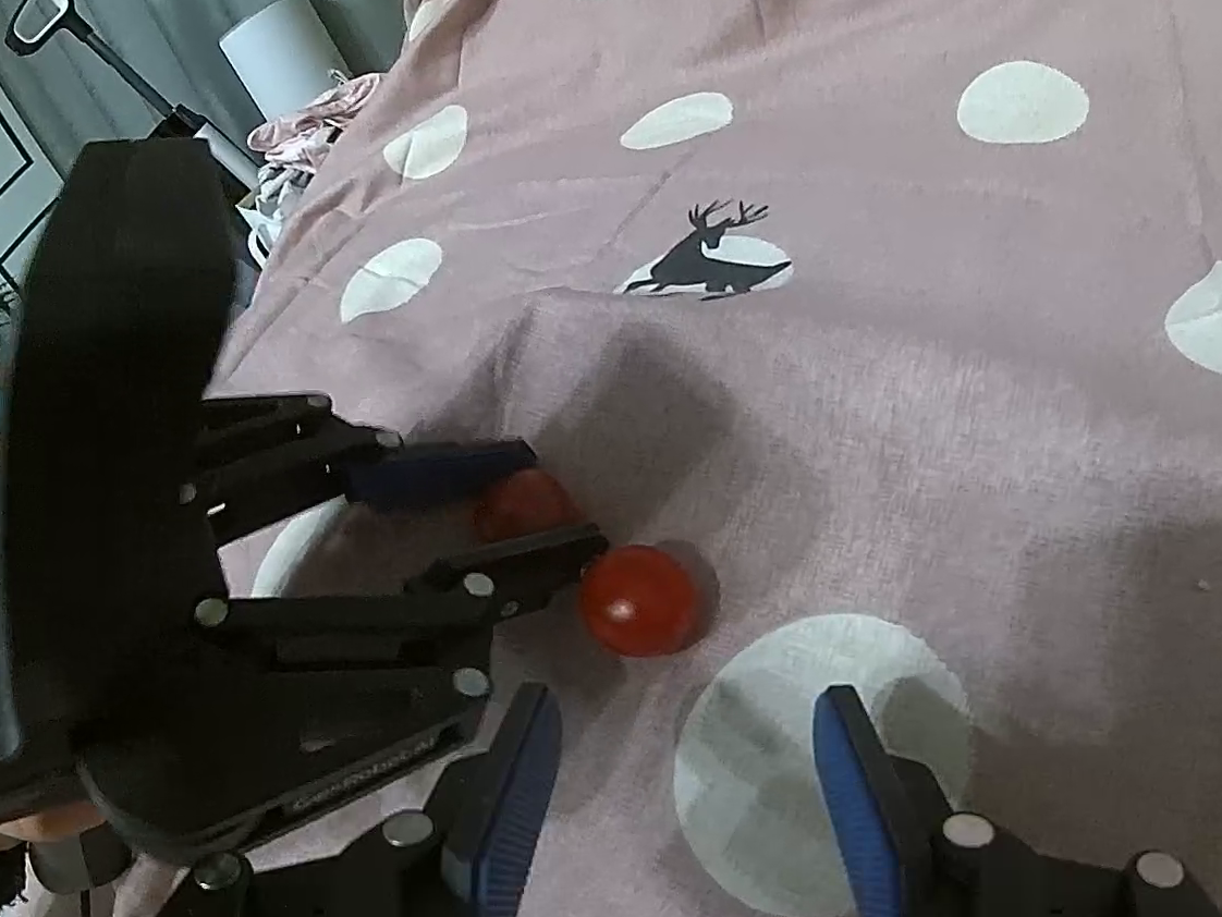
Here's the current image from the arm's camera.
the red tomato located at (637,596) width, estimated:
29 mm
